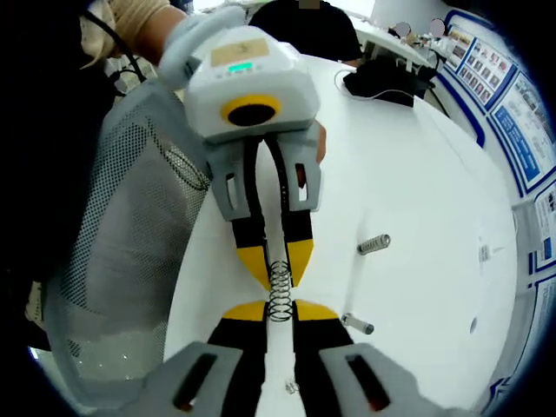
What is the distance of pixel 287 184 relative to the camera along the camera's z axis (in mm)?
125

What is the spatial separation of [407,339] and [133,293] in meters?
0.387

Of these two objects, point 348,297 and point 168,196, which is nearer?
point 348,297

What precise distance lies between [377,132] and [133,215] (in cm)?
41.9

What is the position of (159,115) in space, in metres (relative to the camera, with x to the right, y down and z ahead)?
(-0.144, -0.118, 0.157)

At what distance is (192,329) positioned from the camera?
172 millimetres

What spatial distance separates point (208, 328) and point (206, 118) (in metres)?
0.215

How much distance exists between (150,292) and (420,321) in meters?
0.402

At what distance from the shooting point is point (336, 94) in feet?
1.098

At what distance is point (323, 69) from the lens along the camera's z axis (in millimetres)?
383

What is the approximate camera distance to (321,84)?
13.59 inches

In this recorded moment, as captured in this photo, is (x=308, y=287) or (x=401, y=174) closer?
(x=308, y=287)

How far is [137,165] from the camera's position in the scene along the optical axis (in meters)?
0.158

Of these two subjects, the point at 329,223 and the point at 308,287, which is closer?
the point at 308,287

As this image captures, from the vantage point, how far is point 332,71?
38.2 centimetres

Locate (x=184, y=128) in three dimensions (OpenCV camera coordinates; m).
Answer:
(-0.123, -0.110, 0.190)

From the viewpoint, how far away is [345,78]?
337 mm

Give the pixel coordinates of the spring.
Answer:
(280, 292)
